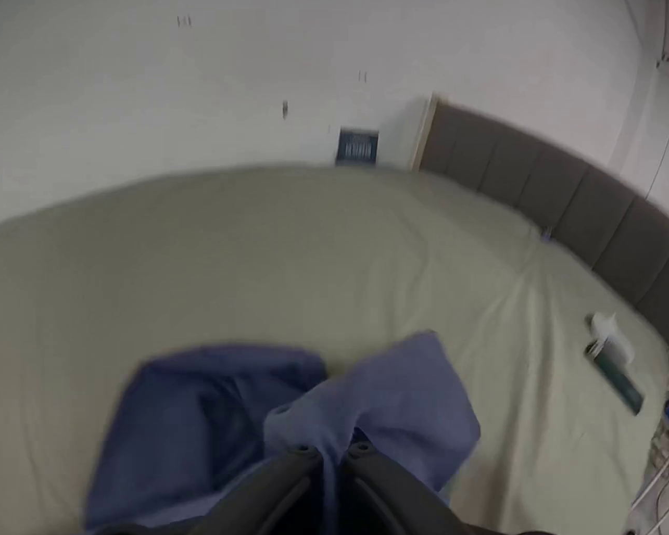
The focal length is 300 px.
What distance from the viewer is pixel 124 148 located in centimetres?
67.3

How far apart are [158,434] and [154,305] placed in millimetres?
180

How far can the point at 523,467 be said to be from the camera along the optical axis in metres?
0.21

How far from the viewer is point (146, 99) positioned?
63.9cm

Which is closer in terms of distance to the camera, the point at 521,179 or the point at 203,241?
the point at 203,241

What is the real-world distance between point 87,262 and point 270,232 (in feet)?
1.04

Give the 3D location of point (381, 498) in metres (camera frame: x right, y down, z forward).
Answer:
(0.013, 0.060, 0.060)

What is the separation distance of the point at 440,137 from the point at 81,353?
1230 millimetres

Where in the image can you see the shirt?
[404,395]

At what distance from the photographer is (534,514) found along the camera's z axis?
6.61 inches

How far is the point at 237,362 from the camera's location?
0.25 metres

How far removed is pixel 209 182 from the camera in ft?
2.31

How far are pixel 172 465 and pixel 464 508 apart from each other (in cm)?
24.5

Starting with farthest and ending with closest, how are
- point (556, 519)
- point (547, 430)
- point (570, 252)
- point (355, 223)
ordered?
point (570, 252), point (355, 223), point (547, 430), point (556, 519)

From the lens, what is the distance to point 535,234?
2.418 feet

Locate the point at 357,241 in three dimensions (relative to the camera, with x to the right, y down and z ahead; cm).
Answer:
(4.2, -4.7, 52.8)

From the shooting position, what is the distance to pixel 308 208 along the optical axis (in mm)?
624

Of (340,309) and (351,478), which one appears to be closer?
(351,478)
